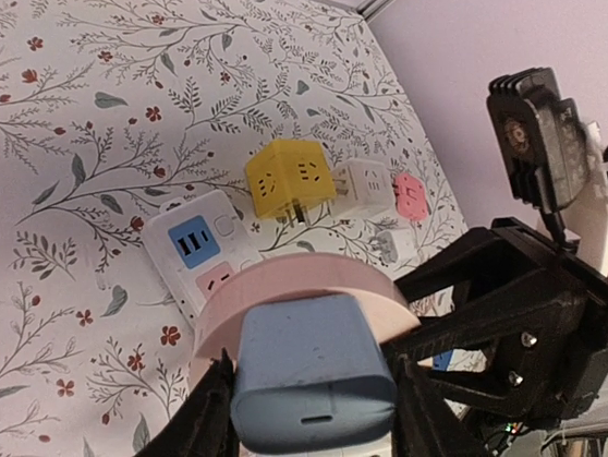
- Is the width of the yellow plug greater than 5 cm?
= Yes
- Seen from the wrist camera, is moving the yellow plug toward the power strip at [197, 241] a move to the right or to the left?
= left
